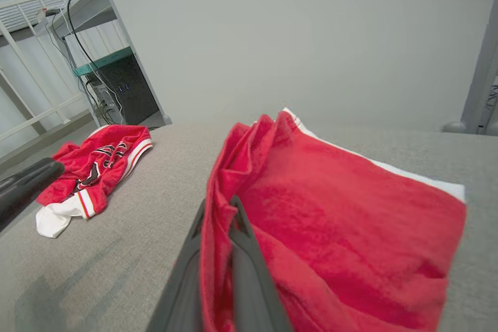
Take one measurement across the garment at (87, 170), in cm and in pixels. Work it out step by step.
Real span ≈ 22.5 cm
Endpoints: (39, 233), (122, 125)
Span in the image = √((122 - 39)² + (233 - 125)²) = 136 px
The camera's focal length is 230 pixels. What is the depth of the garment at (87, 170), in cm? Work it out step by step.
Distance from the camera = focal length × real span / span in the image = 230 × 22.5 / 136 = 38.1 cm
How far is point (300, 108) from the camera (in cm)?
64.4
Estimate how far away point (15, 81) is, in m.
2.120
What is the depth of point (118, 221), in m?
0.294
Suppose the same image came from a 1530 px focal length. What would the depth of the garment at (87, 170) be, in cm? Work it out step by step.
Distance from the camera = focal length × real span / span in the image = 1530 × 22.5 / 136 = 253.1 cm
